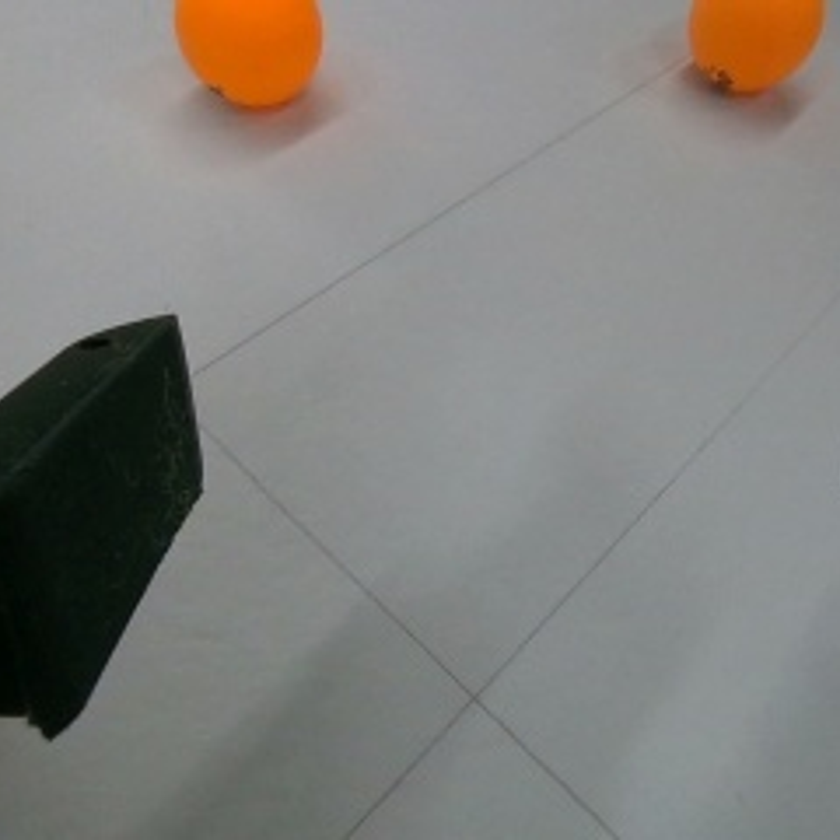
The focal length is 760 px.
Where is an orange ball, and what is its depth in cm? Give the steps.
Location: (246, 40)
Opposite edges: (183, 54), (320, 54)
Apparent size = 320 - 183 = 137 px
Actual size ≈ 3.6 cm
Distance = focal length * actual size / apparent size = 760 * 3.6 / 137 = 20.0 cm
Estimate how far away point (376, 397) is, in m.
0.168
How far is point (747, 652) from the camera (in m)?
0.143
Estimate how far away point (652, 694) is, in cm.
13.7
